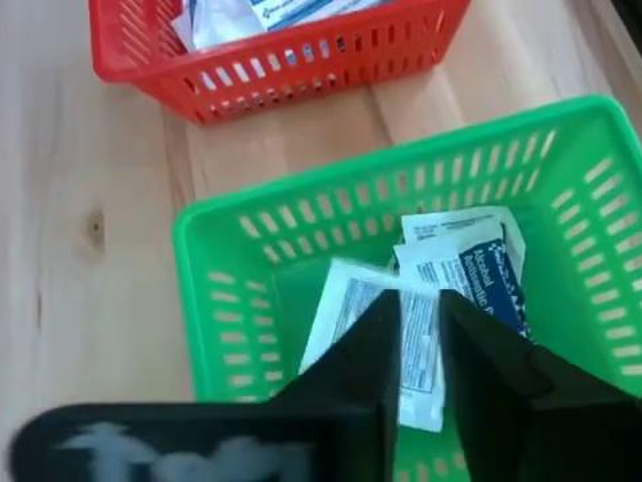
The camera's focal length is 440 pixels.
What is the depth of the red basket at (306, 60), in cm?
18.3
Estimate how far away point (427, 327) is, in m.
0.151
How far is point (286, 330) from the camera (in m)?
0.181
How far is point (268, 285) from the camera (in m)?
0.182
